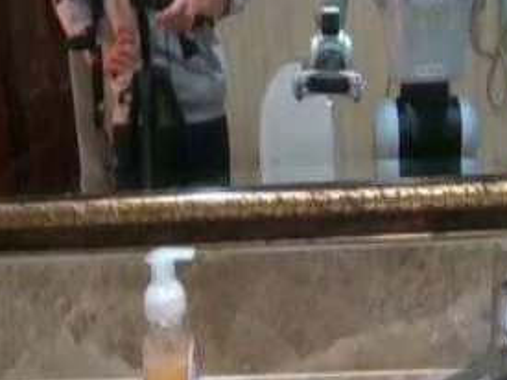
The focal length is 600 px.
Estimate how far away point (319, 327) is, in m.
0.594
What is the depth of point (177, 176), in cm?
146.9
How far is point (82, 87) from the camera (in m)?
1.677
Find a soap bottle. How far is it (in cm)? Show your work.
Position in the image: (170, 347)
Edge pixels: (143, 349), (194, 345)
Apparent size = sqrt((194 - 143)^2 + (349 - 345)^2) = 51 px
Actual size: about 4.3 cm
Depth = focal length * actual size / apparent size = 600 * 4.3 / 51 = 50.6 cm
